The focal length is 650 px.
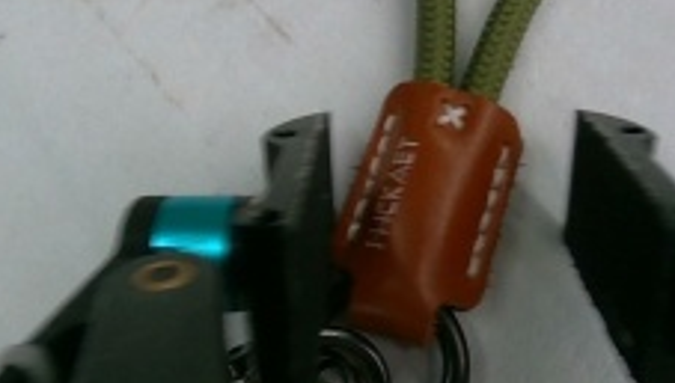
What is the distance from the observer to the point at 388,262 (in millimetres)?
91

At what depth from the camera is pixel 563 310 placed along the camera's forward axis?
0.101 m

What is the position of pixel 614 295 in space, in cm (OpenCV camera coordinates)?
(3.6, 1.3, 8.0)

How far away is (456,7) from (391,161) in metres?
0.036

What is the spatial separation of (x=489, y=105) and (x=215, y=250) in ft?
0.157

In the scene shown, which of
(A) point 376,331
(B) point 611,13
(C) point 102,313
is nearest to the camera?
(C) point 102,313

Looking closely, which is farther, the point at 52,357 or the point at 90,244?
the point at 90,244

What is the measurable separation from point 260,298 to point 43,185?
5.8 centimetres

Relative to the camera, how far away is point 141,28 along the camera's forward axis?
0.403 feet

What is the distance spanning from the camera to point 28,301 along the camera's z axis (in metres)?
0.109

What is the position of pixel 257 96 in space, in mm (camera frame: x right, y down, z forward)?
(-14, -17, 117)

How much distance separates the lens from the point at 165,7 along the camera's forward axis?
0.124 meters

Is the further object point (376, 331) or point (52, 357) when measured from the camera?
point (376, 331)

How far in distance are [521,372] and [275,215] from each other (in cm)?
5.1

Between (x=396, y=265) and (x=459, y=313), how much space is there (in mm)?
17

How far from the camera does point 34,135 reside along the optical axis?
118mm

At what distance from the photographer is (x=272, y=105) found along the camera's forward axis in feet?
0.381

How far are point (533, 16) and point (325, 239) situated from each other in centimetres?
6.1

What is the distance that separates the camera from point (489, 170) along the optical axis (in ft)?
0.322

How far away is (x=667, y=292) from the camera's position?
68 millimetres

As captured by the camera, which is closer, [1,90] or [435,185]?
[435,185]

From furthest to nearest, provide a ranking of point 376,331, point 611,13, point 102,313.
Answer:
point 611,13
point 376,331
point 102,313

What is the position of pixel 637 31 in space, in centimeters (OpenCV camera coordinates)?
(5.5, -3.0, 11.4)
